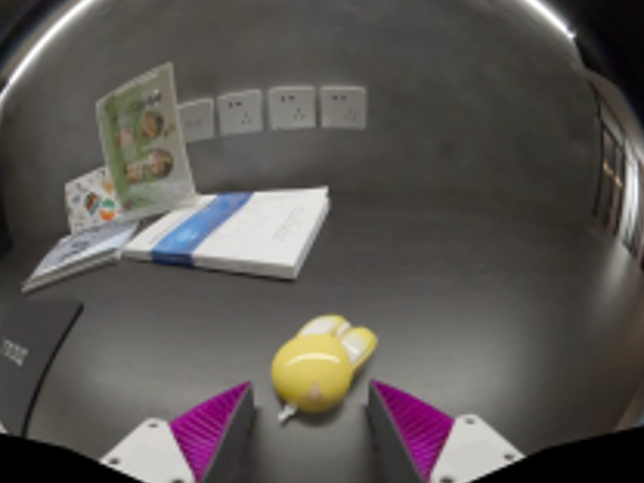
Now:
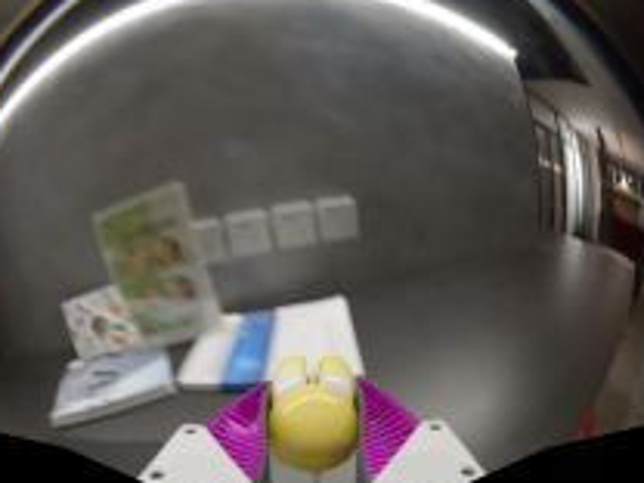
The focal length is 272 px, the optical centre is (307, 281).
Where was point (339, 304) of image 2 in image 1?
[318, 195]
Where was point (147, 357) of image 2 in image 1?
[118, 229]
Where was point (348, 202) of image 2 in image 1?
[357, 90]
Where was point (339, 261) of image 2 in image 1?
[340, 155]
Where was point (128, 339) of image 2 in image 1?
[114, 214]
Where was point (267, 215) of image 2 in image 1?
[262, 93]
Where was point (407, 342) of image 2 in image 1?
[384, 252]
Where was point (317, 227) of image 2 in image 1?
[317, 111]
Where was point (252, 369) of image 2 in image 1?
[187, 241]
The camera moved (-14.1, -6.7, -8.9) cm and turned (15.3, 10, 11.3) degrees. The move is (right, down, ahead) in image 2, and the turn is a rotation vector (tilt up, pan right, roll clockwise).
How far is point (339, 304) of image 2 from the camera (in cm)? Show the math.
Same point in image 1: (318, 195)
Lens distortion: small
With the camera's turn undone = (318, 195) rotated by (-15.3, -10, -11.3) degrees = (261, 274)
Disparity in x = 261 - 339 = -78 px
Pixels from centre = 261 - 307 = -46 px
Depth = (focal length * move right - pixels from centre * move ahead) / disparity = (272 * (-14.1) - (-46) * (-8.9)) / (-78) = (-3835.2 - 409.4) / (-78) = -4244.6 / (-78) = 54.4 cm
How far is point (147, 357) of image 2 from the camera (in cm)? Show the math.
Same point in image 1: (118, 229)
Lens distortion: too large to triangulate
Estimated depth: about 47.9 cm
